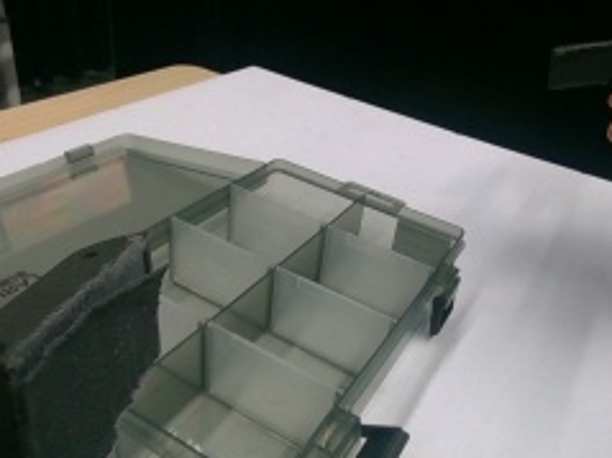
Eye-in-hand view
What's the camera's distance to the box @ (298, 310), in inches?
approx. 11 in
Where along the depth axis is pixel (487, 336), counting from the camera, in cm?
approx. 30 cm
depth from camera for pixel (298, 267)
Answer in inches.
approx. 11 in
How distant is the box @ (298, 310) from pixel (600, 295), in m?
approx. 0.21 m
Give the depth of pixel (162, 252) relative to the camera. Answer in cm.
approx. 30 cm
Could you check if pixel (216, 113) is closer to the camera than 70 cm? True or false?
true
